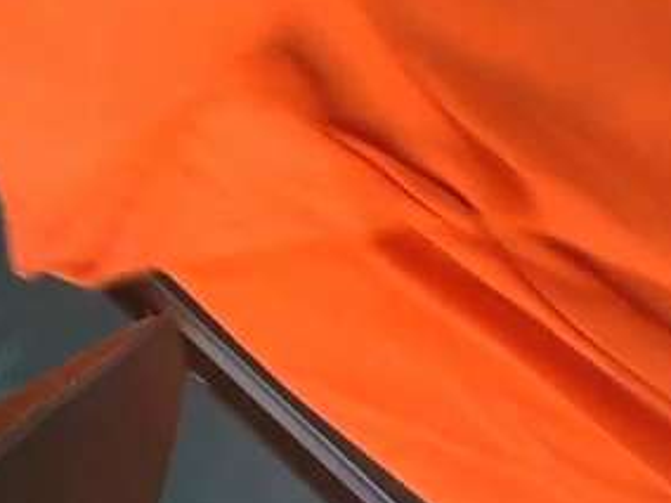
* **less depth (the spot at (584, 471) vs the spot at (643, 34)):** the spot at (643, 34)
* **further back: the spot at (15, 258) or the spot at (147, 3):** the spot at (15, 258)
* **estimated depth of the spot at (341, 105):** 236 mm
